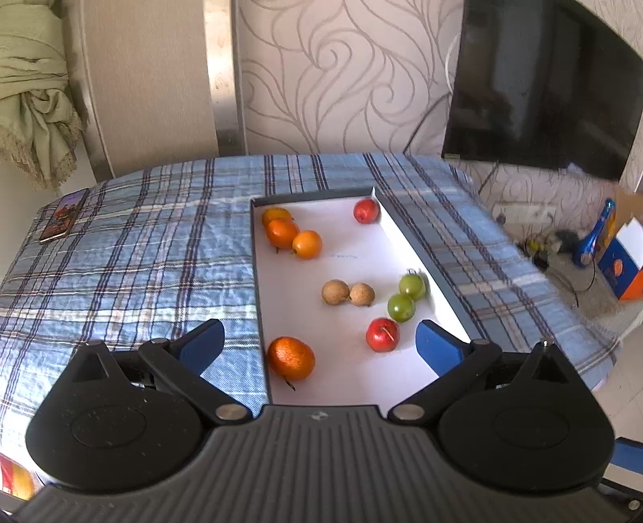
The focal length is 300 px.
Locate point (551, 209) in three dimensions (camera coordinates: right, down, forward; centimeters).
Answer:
(87.7, -16.2, 88.1)

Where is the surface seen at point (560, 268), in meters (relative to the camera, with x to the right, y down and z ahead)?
(0.912, 0.062, 0.874)

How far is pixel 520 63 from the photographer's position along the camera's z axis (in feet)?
1.540

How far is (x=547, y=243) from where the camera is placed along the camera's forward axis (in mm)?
959

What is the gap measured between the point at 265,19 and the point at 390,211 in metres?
0.474

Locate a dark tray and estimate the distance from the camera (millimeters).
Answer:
(426, 262), 298 millimeters

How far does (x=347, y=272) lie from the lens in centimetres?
33.4

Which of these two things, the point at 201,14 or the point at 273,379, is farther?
the point at 201,14

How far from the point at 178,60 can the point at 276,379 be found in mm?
586

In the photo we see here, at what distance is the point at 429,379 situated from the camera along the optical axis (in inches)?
9.08

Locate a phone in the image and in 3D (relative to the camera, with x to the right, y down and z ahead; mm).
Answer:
(63, 215), at (-498, -71, 420)

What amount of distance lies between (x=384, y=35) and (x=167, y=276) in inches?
24.32

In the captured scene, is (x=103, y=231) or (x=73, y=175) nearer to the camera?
(x=103, y=231)

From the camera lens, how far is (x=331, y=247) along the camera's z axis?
36.4 cm

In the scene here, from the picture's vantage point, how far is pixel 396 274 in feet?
1.083

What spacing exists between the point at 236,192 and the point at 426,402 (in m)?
0.460

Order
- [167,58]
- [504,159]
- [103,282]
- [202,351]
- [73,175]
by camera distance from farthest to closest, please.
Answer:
1. [504,159]
2. [73,175]
3. [167,58]
4. [103,282]
5. [202,351]

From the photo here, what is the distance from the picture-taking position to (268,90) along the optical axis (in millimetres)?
575

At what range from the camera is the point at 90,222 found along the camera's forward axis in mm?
415
